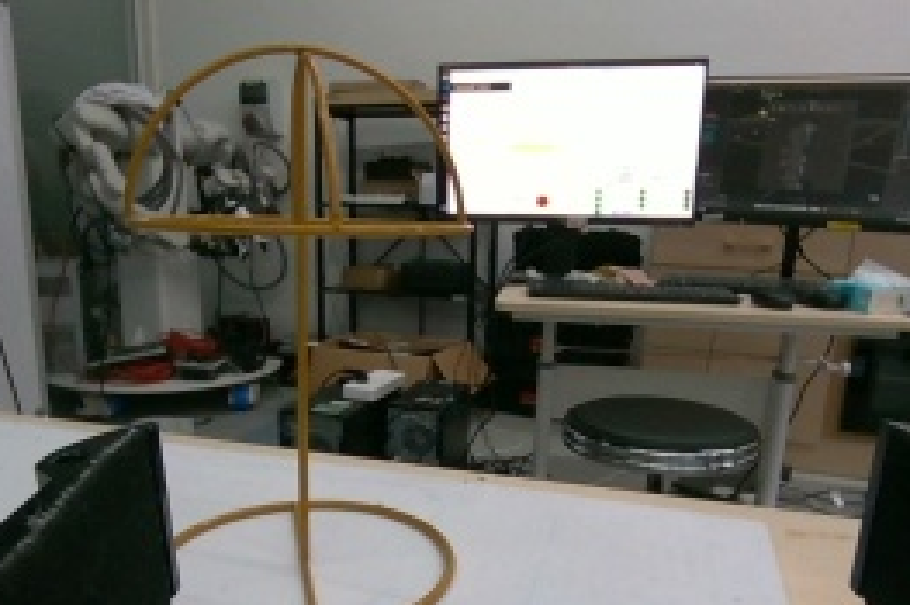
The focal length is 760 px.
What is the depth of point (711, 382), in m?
1.916
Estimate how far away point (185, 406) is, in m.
3.045
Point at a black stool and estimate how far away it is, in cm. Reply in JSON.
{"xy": [669, 437], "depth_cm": 116.7}
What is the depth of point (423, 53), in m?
3.218
